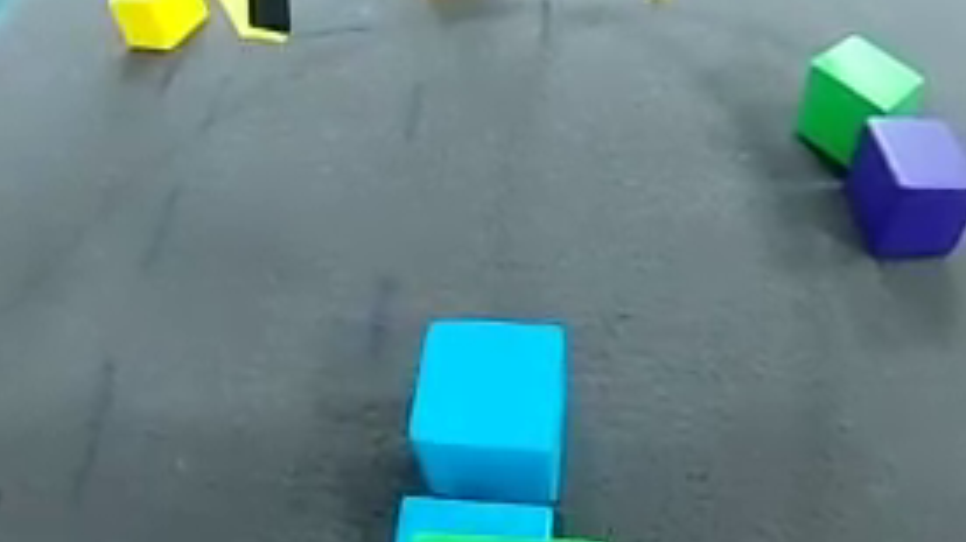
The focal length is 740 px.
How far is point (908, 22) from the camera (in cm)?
26.8
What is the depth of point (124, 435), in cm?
19.2
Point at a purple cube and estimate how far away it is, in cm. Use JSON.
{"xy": [918, 183], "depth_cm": 17.6}
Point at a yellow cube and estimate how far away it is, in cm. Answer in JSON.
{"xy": [162, 1], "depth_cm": 28.2}
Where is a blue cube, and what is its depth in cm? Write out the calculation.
Pixel: (488, 382)
Endpoints: (414, 412), (561, 412)
Size in the image = 561 - 414 = 147 px
Physical size ≈ 3.1 cm
Distance from the camera = focal length · physical size / size in the image = 740 · 3.1 / 147 = 15.6 cm
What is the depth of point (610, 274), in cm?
20.6
